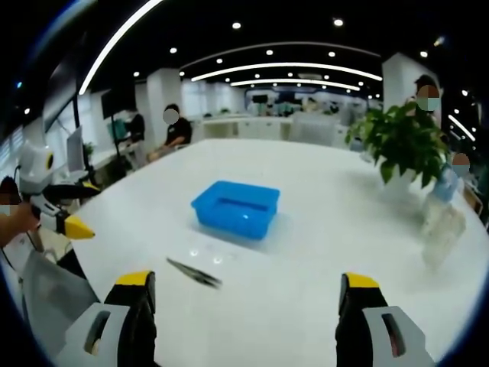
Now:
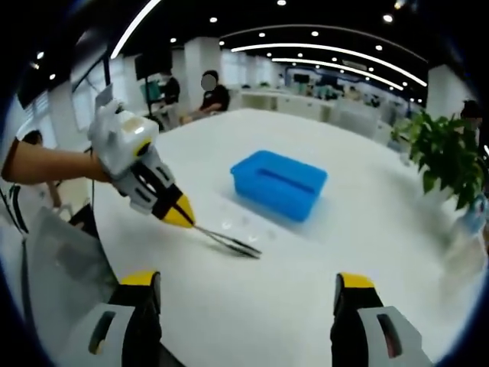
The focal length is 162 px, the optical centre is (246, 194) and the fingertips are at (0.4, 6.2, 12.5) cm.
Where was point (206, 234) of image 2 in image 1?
[175, 266]
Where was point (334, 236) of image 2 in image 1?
[295, 246]
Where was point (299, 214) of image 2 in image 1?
[257, 233]
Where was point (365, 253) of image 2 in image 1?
[331, 255]
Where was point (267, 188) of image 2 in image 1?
[225, 214]
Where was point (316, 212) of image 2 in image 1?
[276, 227]
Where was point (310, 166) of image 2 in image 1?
[263, 187]
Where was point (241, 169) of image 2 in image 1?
[201, 201]
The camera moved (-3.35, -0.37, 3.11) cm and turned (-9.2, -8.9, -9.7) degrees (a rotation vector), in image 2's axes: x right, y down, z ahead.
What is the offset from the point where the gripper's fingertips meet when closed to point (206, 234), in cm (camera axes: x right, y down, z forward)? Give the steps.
In image 1: (175, 266)
Lens distortion: too large to triangulate
Estimated depth ≈ 25.2 cm
Right of the camera ≈ -6.5 cm
Down from the camera ≈ 6.4 cm
Offset = (right, down, depth) - fingertips = (-6.5, 6.4, 25.2) - (0.4, 6.2, 12.5) = (-6.9, 0.2, 12.7) cm
If I closed now, would that point be between the fingertips? no
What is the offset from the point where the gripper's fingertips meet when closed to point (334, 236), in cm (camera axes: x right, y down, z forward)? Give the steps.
In image 1: (295, 246)
Lens distortion: too large to triangulate
Estimated depth ≈ 25.0 cm
Right of the camera ≈ 15.5 cm
Down from the camera ≈ 7.4 cm
Offset = (right, down, depth) - fingertips = (15.5, 7.4, 25.0) - (0.4, 6.2, 12.5) = (15.1, 1.2, 12.5) cm
If I closed now, would that point be between the fingertips? no
